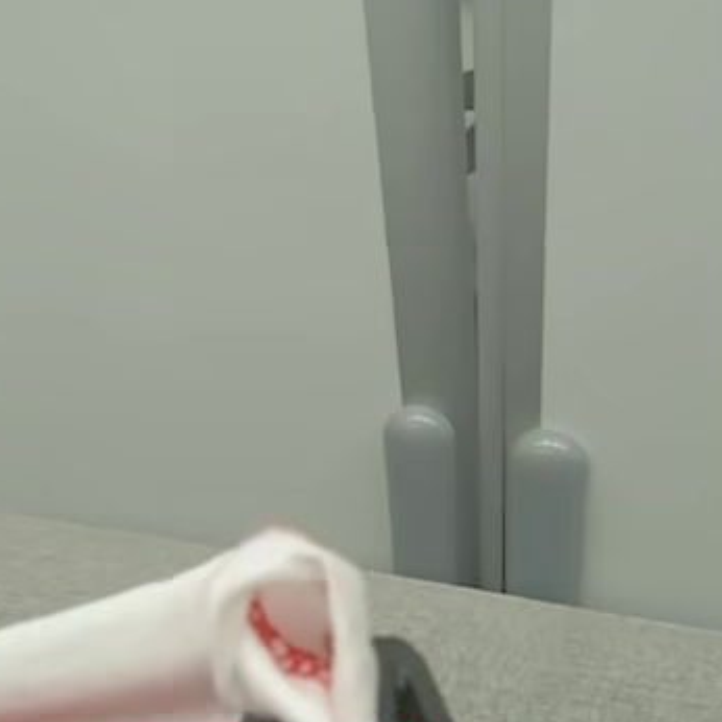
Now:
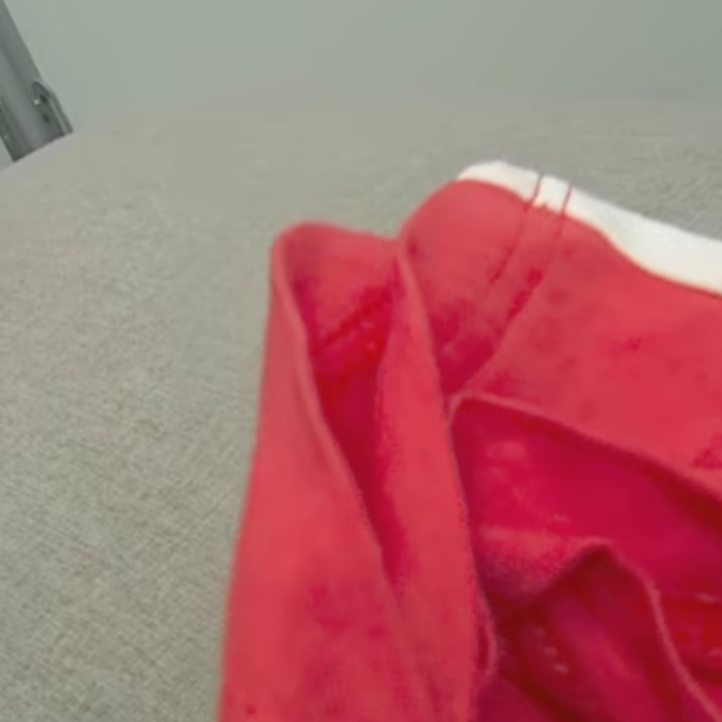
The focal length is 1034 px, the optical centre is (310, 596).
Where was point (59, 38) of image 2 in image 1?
out of view
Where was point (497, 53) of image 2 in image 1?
out of view
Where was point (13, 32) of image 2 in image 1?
out of view
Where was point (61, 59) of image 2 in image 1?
out of view
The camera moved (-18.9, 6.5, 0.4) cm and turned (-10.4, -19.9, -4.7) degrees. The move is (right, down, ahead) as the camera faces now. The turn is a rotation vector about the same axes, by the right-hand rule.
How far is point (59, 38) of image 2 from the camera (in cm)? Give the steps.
In image 1: out of view, so can't triangulate
Estimated depth: about 99.2 cm
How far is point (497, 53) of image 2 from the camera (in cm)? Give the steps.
In image 1: out of view, so can't triangulate
Estimated depth: about 70.4 cm
